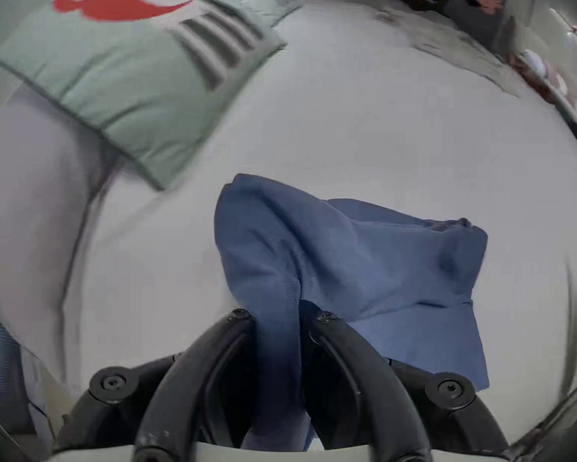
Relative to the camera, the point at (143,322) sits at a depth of 6.5 in.
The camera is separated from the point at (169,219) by 7.9 in.
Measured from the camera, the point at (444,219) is 7.3 in away.
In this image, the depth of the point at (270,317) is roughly 3.9 in.
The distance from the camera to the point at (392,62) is 11.8 in.
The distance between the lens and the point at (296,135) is 9.1 in.
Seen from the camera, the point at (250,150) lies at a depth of 8.9 in.
